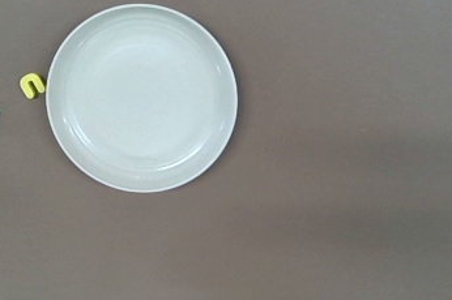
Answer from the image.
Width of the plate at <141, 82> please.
20.1 centimetres
